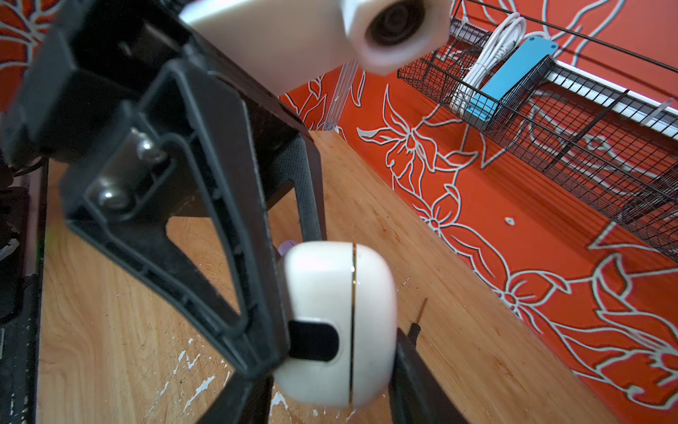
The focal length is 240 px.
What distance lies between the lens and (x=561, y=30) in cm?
41.9

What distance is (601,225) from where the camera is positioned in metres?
0.436

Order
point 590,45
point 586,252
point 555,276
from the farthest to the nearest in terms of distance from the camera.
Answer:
point 555,276 > point 586,252 > point 590,45

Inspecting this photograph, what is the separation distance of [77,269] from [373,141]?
73.4cm

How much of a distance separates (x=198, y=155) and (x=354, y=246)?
0.183ft

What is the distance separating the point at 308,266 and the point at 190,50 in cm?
7.2

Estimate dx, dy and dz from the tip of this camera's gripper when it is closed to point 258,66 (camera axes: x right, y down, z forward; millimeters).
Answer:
(-29, -105, 5)

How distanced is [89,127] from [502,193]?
663 millimetres

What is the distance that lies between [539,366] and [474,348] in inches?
5.65

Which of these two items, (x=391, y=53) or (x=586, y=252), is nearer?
(x=391, y=53)

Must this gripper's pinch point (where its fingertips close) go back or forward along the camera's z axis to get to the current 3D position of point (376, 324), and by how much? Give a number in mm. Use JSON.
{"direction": "back", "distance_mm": 19}

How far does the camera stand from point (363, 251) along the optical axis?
0.083 m

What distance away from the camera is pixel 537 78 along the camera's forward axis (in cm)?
41.6

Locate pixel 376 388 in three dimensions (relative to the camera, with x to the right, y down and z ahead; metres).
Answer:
(0.015, 0.056, 0.077)

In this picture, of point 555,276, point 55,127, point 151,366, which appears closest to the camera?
point 55,127

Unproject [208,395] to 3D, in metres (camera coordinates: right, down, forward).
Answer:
(-0.137, 0.199, 0.265)

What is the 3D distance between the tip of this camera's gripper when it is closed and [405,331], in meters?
0.371

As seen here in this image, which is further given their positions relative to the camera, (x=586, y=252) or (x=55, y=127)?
(x=586, y=252)

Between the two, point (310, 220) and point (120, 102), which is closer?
point (120, 102)

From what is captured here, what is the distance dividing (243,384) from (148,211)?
0.204 ft

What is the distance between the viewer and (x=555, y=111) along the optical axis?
0.447 m

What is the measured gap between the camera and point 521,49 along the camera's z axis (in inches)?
16.25

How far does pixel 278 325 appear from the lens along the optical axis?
69 mm

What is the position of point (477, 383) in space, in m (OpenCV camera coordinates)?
(0.239, 0.273, 0.386)

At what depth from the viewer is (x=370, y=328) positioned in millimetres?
75

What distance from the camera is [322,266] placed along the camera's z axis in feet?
0.254

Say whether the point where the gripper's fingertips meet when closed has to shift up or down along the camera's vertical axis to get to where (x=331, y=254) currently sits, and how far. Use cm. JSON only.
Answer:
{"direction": "up", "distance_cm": 3.5}
